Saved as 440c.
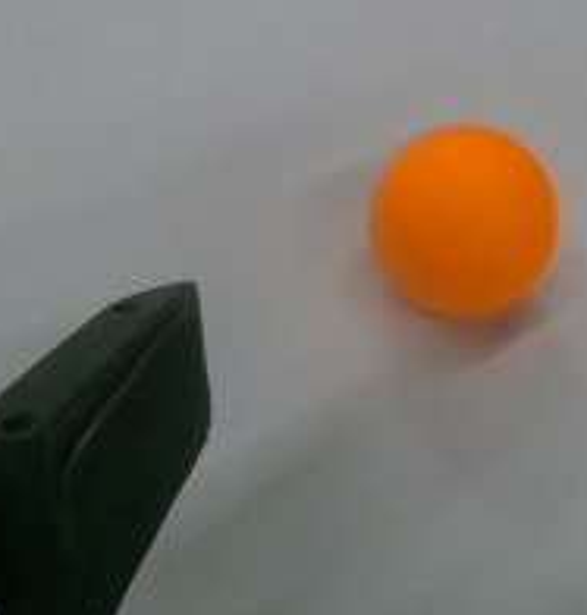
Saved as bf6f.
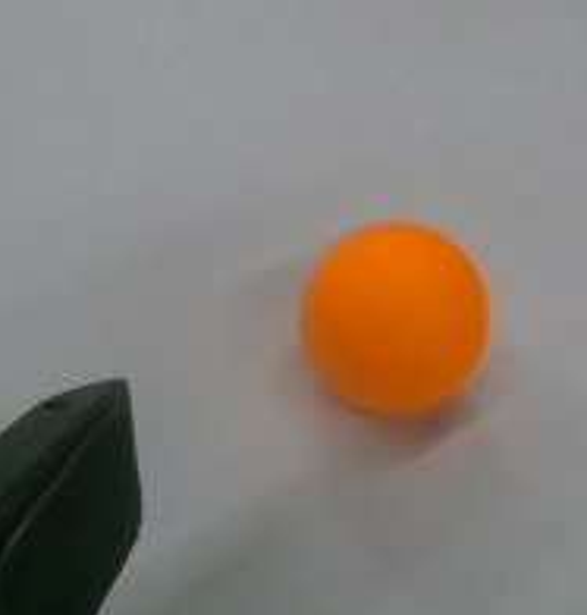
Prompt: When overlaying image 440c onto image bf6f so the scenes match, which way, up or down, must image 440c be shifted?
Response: Down

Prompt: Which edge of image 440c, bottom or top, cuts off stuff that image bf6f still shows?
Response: Top

